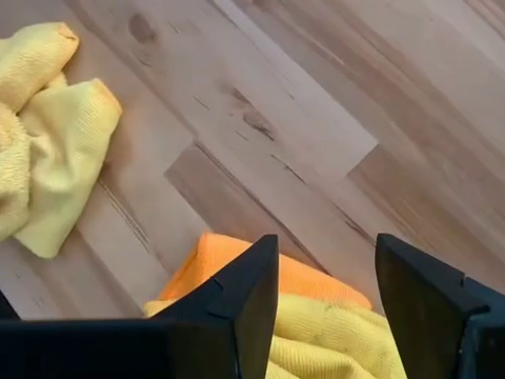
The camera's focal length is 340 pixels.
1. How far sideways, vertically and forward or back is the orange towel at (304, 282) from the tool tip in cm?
left by 1 / down by 8 / forward by 9
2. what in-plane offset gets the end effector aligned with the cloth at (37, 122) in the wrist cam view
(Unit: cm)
left by 22 / up by 1
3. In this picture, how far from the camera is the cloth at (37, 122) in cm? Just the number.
27
